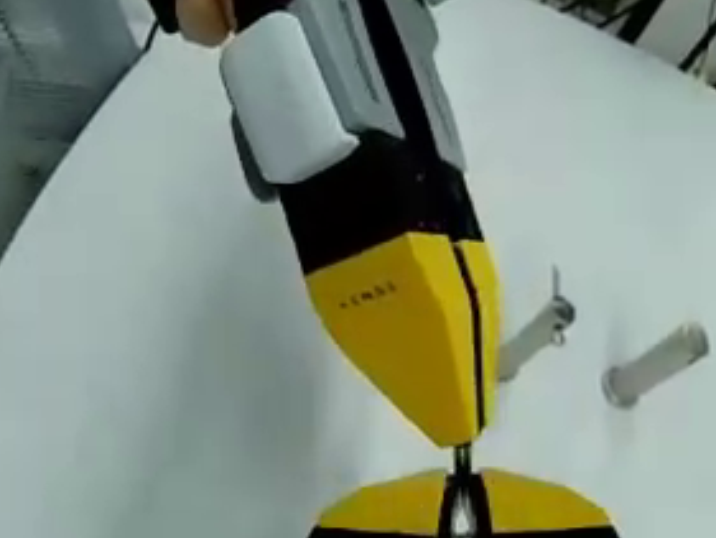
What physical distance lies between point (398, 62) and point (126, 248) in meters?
0.17

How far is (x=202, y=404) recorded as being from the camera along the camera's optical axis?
8.68 inches

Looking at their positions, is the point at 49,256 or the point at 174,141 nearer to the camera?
the point at 49,256

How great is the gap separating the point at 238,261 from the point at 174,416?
0.272 feet

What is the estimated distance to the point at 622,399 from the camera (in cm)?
25.8

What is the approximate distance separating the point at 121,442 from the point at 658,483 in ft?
0.86

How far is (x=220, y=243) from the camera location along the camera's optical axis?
263 mm

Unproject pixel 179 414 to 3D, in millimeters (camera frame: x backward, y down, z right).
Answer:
(-215, 62, -77)

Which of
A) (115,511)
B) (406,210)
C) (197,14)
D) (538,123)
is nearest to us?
(406,210)

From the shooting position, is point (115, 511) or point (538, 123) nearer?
point (115, 511)

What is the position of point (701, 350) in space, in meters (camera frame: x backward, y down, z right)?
(-0.212, 0.041, 0.157)

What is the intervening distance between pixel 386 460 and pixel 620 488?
0.403ft

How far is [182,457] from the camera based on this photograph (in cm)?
20.6

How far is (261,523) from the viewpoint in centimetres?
19.9

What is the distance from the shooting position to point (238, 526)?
197 millimetres

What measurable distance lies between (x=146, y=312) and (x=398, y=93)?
0.16 meters

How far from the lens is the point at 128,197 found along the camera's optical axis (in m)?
0.26

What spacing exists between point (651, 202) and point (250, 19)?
35.1 centimetres

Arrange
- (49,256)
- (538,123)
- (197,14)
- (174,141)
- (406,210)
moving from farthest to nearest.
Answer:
(538,123)
(174,141)
(49,256)
(197,14)
(406,210)

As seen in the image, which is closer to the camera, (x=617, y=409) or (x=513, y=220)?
(x=617, y=409)

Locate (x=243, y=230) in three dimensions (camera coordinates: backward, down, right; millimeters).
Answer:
(-270, -19, -58)

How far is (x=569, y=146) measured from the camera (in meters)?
0.37

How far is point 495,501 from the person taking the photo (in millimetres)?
95
